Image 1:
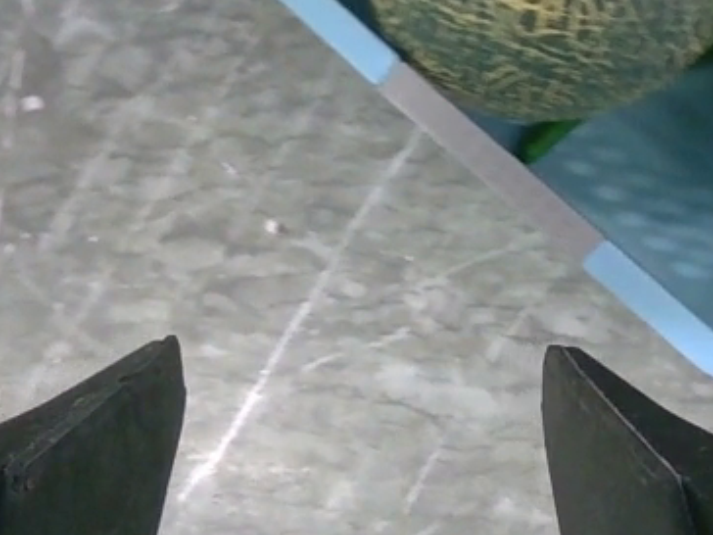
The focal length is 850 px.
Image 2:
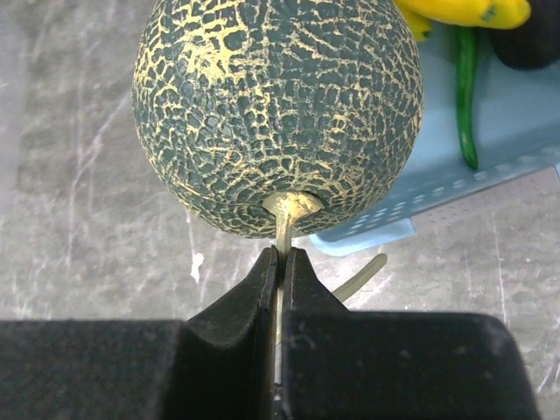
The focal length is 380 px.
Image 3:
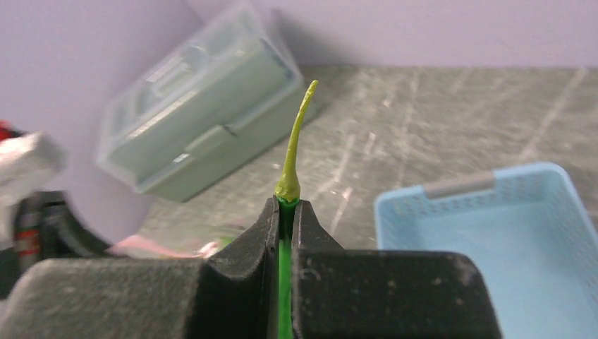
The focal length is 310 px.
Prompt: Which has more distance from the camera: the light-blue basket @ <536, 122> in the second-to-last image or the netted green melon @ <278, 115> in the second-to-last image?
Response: The light-blue basket.

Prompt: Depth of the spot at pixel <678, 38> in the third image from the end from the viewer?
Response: 226 mm.

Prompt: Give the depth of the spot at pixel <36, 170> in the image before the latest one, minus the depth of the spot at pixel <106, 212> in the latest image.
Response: -239 mm.

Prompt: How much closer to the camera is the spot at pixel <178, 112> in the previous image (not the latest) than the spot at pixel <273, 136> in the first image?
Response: 224 mm.

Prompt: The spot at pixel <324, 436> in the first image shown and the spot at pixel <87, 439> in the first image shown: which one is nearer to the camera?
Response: The spot at pixel <87, 439> in the first image shown.

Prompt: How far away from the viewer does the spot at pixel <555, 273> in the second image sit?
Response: 268 mm.

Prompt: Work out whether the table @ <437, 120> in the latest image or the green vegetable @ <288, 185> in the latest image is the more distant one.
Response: The table.

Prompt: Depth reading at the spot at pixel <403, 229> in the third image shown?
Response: 456 mm.

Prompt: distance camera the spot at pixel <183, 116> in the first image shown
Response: 345 mm.

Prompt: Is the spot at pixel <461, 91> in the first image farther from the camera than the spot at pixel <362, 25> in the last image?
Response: No.

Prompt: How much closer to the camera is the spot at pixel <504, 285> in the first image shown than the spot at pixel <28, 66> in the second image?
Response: 130 mm.

